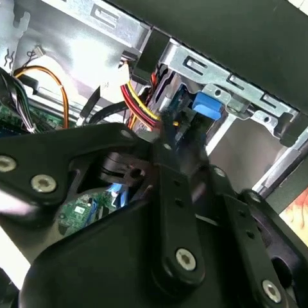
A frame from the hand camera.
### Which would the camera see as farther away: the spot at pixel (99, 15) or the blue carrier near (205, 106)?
My answer is the blue carrier near (205, 106).

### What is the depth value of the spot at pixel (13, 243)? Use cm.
Maybe 6.3 cm.

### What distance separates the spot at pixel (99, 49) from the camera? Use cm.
Somewhere near 27.5 cm.

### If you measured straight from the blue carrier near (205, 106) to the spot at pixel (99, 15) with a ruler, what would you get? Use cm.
Somewhere around 6.9 cm.

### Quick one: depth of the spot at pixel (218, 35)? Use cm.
The camera is 11.2 cm from the spot at pixel (218, 35).

